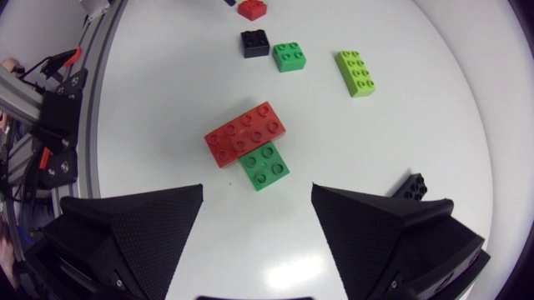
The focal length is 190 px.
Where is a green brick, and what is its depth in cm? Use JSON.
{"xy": [267, 167], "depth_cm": 15.5}
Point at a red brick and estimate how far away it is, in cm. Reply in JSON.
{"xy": [246, 134], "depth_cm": 15.8}
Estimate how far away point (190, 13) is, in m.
0.246
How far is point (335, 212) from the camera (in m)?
0.080
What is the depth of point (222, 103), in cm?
20.6
